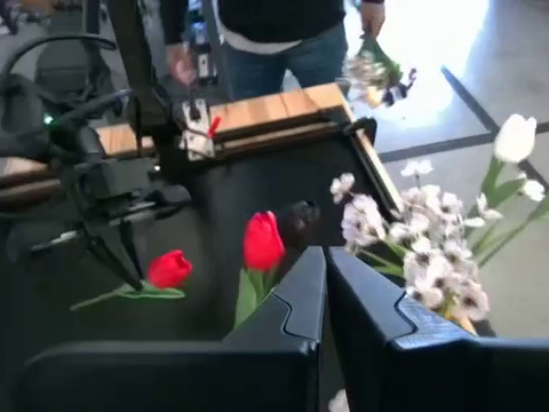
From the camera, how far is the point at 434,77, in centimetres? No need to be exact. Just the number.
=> 228
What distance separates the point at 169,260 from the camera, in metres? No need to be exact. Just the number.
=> 0.43
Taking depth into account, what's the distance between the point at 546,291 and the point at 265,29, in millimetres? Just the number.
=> 1424
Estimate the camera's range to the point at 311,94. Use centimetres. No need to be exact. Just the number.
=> 90
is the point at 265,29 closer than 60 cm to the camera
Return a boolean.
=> False
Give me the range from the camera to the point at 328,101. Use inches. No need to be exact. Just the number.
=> 34
